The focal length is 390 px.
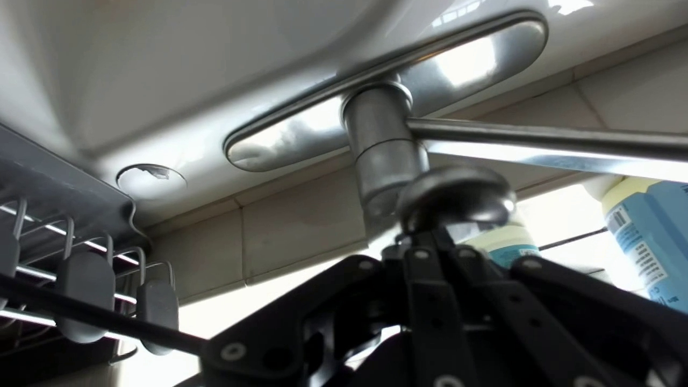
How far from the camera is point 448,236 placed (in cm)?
14.3

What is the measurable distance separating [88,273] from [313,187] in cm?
18.1

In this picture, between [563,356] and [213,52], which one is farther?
[213,52]

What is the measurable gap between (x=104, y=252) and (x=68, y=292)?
0.068 meters

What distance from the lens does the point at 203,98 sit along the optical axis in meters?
0.271

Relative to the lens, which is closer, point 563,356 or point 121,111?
point 563,356

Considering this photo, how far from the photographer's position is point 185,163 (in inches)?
12.63

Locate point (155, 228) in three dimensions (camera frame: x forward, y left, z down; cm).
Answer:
(39.0, 18.9, 3.2)

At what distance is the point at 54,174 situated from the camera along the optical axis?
271mm

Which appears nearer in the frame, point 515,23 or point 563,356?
point 563,356

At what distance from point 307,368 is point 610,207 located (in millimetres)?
284

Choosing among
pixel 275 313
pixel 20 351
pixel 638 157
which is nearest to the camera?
pixel 275 313

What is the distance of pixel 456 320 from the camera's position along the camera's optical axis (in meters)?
0.089

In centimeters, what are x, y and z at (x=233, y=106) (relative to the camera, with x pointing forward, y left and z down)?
(28.0, 8.1, -6.3)

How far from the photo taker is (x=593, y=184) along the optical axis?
28.8 centimetres

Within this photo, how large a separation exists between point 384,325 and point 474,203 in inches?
2.36

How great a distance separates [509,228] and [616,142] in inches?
5.49

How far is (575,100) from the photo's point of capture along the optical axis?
0.307 m

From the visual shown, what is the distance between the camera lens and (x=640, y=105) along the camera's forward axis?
0.947 feet

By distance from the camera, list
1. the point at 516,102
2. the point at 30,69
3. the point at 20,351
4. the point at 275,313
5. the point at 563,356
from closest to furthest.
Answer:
the point at 563,356 → the point at 275,313 → the point at 30,69 → the point at 516,102 → the point at 20,351

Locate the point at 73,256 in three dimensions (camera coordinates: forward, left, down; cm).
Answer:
(25.1, 17.4, 3.9)

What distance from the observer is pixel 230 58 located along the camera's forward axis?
250 mm

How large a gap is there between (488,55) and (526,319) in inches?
8.90
